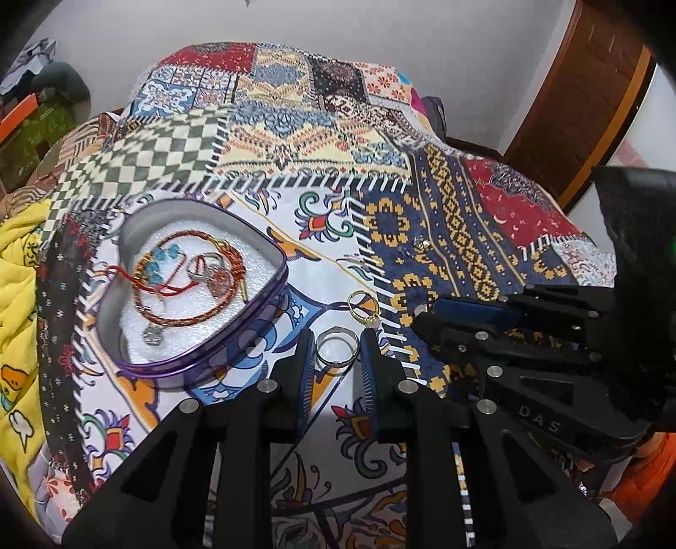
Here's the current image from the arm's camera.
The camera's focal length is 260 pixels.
Of the point at 486,205 and the point at 268,227, the one with the larger depth is the point at 486,205.
The distance between the camera and the point at 341,258 comes out to 0.174 m.
As the crow flies, the point at 341,258 to the point at 448,314 is 0.080 m.
Between the point at 142,366 and the point at 448,314, the lens is nearest to the point at 142,366.
The point at 474,98 lies at roughly 1.348 m from the camera.
